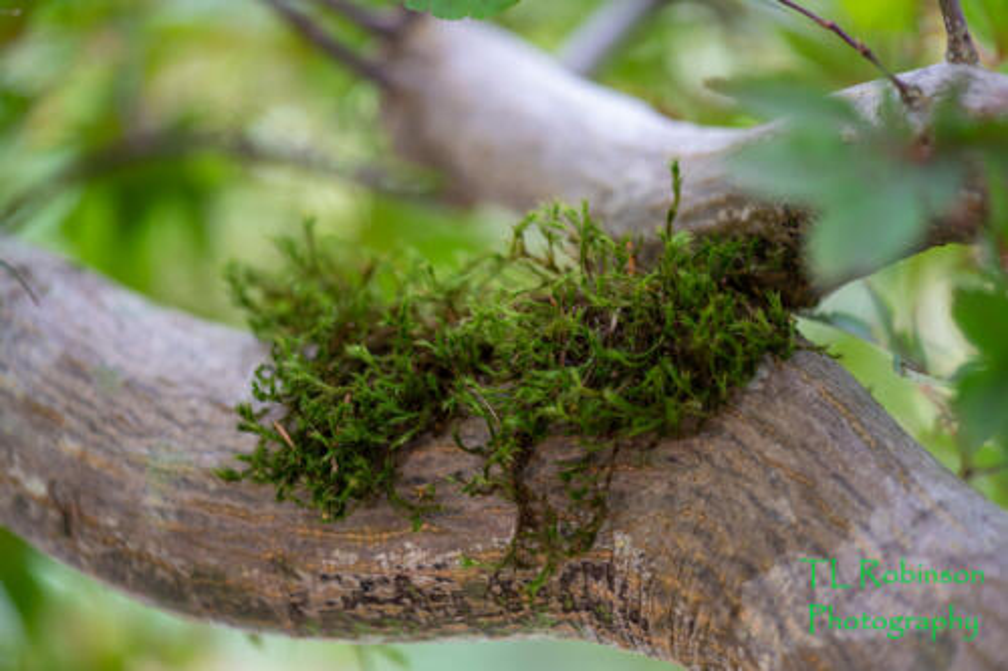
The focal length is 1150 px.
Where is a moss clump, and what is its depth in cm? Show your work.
Position in the image: (500, 359)
Opposite edges: (242, 408), (791, 319)
Size in the image = √((791 − 242)² + (408 − 319)²) = 556 px
Actual size ≈ 14.5 cm
Distance from the camera = focal length × actual size / size in the image = 1150 × 14.5 / 556 = 30.0 cm
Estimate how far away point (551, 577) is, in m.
0.30
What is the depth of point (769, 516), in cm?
27.2
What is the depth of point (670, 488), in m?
0.28
